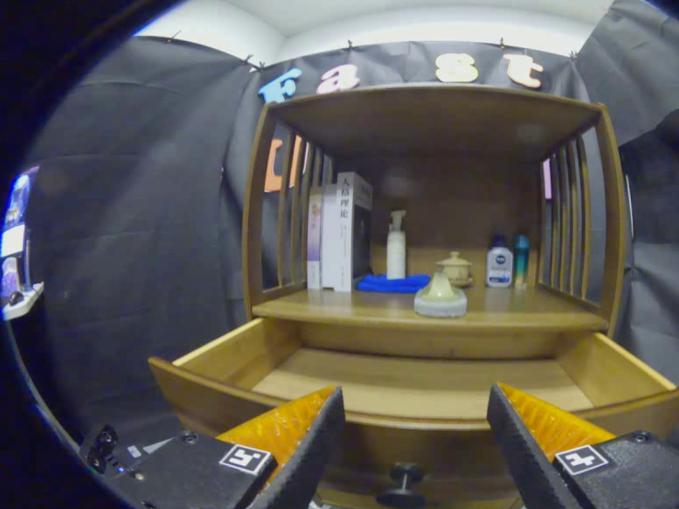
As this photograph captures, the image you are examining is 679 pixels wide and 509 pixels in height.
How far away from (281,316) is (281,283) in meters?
0.14

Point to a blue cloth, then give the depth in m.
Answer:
(392, 284), 0.551 m

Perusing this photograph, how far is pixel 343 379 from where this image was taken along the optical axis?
39.4cm

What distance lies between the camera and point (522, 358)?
1.232ft

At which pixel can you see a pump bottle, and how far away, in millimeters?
[396,245], 623 millimeters

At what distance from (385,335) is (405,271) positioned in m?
0.25

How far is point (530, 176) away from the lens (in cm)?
54.4

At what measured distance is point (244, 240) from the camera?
0.44 metres

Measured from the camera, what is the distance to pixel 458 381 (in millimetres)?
348

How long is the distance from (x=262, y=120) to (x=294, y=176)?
16.6 centimetres

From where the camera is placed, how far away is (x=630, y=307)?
20.98 inches

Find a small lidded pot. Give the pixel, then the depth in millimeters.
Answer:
(455, 269), 548 millimeters

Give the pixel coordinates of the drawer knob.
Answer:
(403, 484)

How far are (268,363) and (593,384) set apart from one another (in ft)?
1.58

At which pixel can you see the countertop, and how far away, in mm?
[516, 306], 391 mm

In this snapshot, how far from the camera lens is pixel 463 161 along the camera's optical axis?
603mm

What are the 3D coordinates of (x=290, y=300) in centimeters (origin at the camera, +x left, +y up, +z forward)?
(8.9, -9.0, 48.7)

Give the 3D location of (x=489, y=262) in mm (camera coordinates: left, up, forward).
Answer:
(-330, -16, 560)

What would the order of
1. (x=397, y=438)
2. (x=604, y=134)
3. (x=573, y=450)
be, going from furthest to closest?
(x=604, y=134) > (x=397, y=438) > (x=573, y=450)

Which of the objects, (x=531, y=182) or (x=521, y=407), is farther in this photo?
(x=531, y=182)

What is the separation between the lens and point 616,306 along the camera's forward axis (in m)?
0.23

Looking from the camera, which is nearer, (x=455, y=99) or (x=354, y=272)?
(x=455, y=99)
